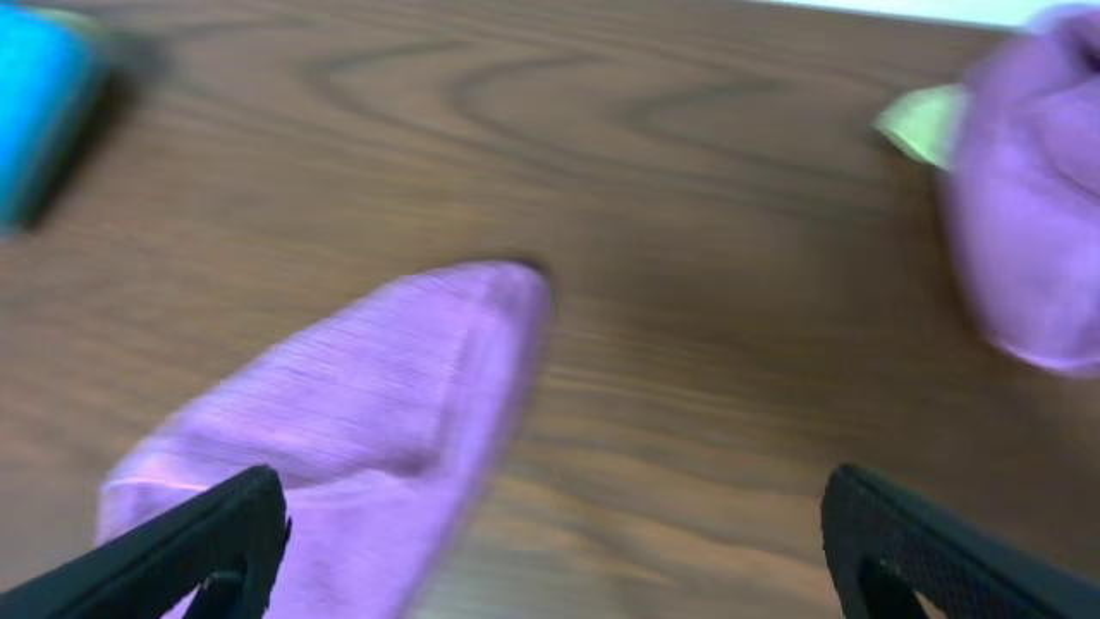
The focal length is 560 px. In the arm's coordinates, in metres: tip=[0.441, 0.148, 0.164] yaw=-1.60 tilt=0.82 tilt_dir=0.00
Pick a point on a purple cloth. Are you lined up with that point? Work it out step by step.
Purple cloth: at (372, 406)
Spot straight below the gripper: (557, 527)
Gap right in the picture ≈ -0.090 m
Gap up in the picture ≈ 0.052 m
Picture right, in the arm's axes = (cos(yaw), sin(yaw)) = (cos(-1.60), sin(-1.60)) = (-0.029, -1.000)
Picture up, in the arm's axes = (-sin(yaw), cos(yaw)) = (1.000, -0.029)
Move = gap right × picture right + gap up × picture up = -0.090 × (-0.029, -1.000) + 0.052 × (1.000, -0.029) = (0.055, 0.088) m
Goal = tip + move = (0.441, 0.148) + (0.055, 0.088) = (0.496, 0.236) m
Length of the move = √(0.055² + 0.088²) = 0.104 m
Lined up (within 0.02 m)? 0.104 ≥ 0.02, so no
